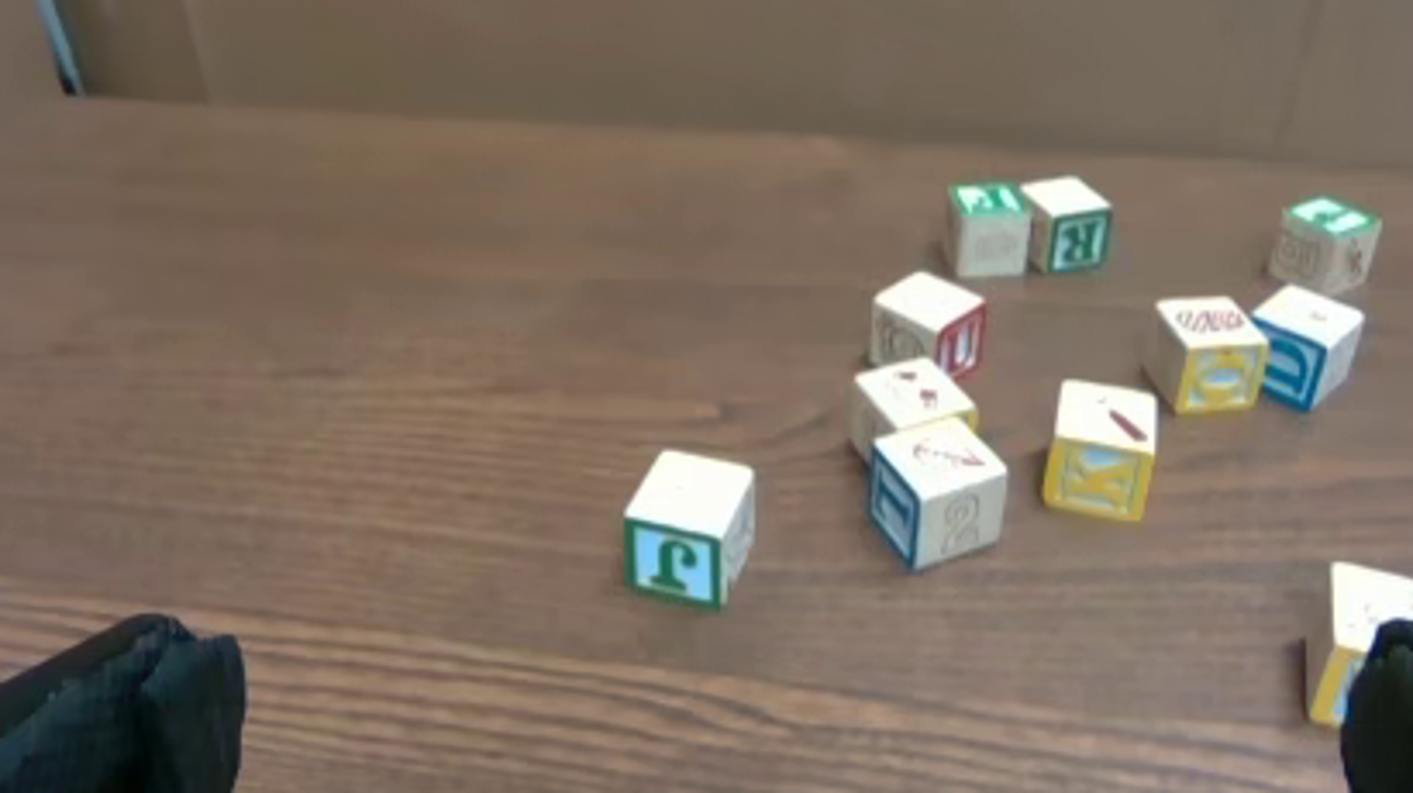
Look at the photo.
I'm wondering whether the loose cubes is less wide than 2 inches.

yep

